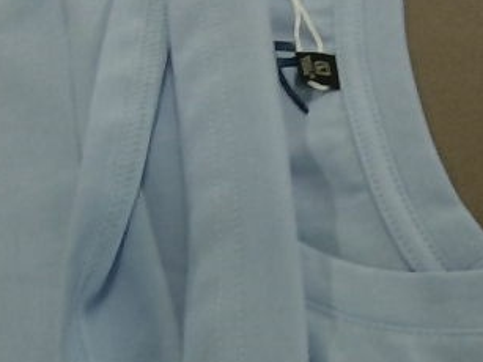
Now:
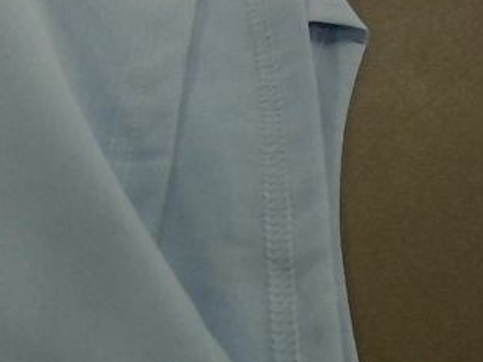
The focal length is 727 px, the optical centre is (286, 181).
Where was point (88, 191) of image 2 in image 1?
[295, 118]
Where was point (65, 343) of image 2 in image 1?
[293, 247]
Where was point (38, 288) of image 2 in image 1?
[263, 203]
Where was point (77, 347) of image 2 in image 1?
[304, 249]
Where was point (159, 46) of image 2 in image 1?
out of view
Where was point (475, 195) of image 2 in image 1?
out of view
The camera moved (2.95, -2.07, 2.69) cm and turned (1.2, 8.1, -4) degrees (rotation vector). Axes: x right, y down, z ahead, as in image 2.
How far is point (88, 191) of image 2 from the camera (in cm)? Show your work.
Match in image 1: (295, 118)
Lens distortion: small
Corrected for the turn = (295, 118) rotated by (-1.2, -8.1, 4) degrees = (196, 130)
Disparity in x = 196 − 88 = 108 px
Pixels from centre = 196 − 286 = -90 px
Depth = (focal length × move right − pixels from centre × move ahead) / disparity = (727 × 2.95 − (-90) × 2.69) / 108 = (2144.65 − (-242.1)) / 108 = 2386.75 / 108 = 22.1 cm
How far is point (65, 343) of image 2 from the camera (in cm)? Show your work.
Match in image 1: (293, 247)
Lens distortion: small
Corrected for the turn = (293, 247) rotated by (-1.2, -8.1, 4) degrees = (184, 260)
Disparity in x = 184 − 65 = 119 px
Pixels from centre = 184 − 286 = -102 px
Depth = (focal length × move right − pixels from centre × move ahead) / disparity = (727 × 2.95 − (-102) × 2.69) / 119 = (2144.65 − (-274.38)) / 119 = 2419.03 / 119 = 20.3 cm
